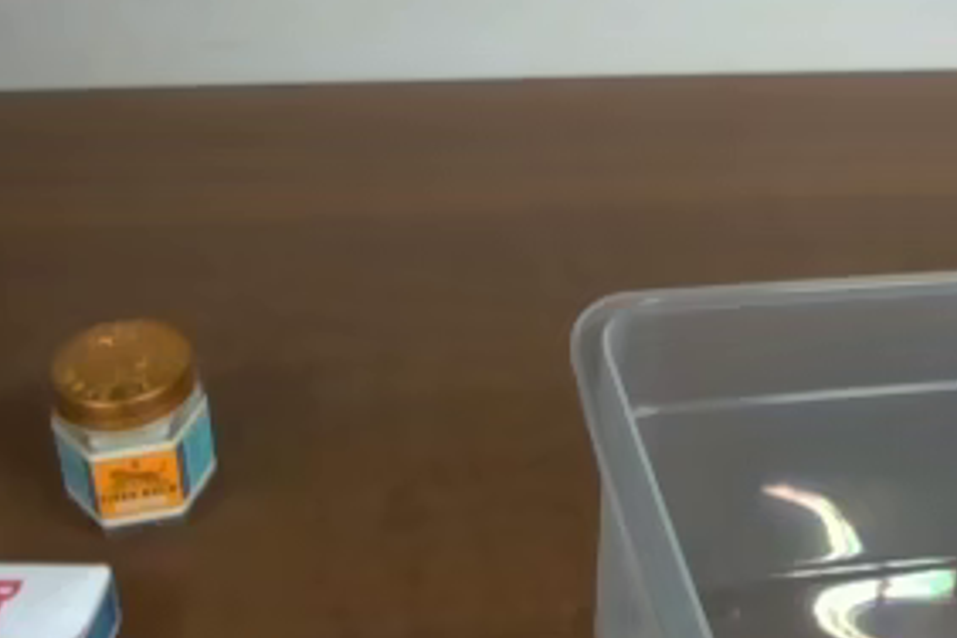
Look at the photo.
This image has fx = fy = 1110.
> Does the small jar have a width larger than 3 inches? Yes or no?
no
> Horizontally speaking, does the small jar need to move left or right to be in the middle of the image?
right
